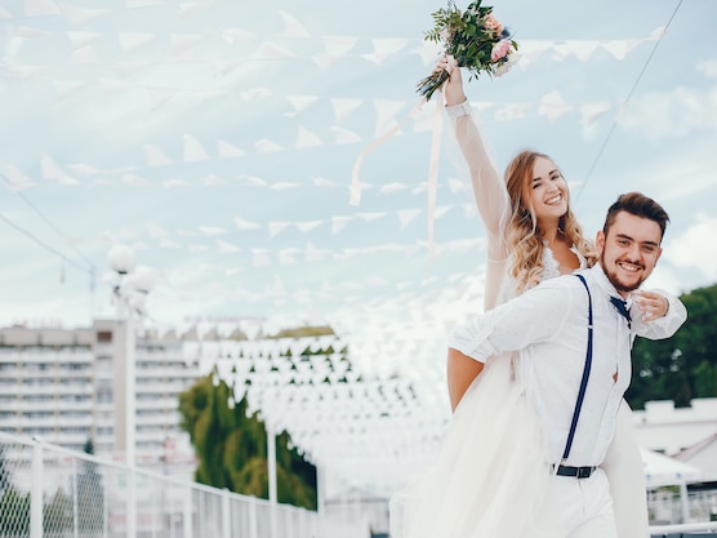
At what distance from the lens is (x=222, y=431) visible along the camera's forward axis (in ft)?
133

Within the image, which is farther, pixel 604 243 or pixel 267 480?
pixel 267 480

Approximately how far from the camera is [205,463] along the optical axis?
39860mm

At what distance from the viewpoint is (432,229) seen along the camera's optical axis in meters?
3.35

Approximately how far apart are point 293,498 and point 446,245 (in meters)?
26.8

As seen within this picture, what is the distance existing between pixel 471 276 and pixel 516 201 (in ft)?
34.8

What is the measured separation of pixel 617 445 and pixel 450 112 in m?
1.11

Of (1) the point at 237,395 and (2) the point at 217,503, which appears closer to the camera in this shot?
(2) the point at 217,503

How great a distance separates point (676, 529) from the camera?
4900 mm

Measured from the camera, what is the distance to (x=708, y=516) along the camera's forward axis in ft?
44.4

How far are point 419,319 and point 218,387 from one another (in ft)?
88.4

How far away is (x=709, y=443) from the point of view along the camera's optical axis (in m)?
25.6

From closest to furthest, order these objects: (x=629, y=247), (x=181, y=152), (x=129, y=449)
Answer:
(x=629, y=247) < (x=181, y=152) < (x=129, y=449)

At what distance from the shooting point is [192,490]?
449 inches

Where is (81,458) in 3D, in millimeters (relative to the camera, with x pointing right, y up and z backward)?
(-1660, -1138, -6446)

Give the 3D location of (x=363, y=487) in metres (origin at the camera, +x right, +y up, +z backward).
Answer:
(0.15, -7.25, -35.85)

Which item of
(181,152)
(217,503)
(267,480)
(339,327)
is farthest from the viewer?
(267,480)

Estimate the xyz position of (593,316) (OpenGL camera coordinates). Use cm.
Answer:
(64, -13, -296)

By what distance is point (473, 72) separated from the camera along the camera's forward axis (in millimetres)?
3561

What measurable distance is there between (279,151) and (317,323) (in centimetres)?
709

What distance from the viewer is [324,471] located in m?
36.4

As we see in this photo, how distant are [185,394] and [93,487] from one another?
119 feet

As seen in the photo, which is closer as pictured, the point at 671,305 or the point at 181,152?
the point at 671,305
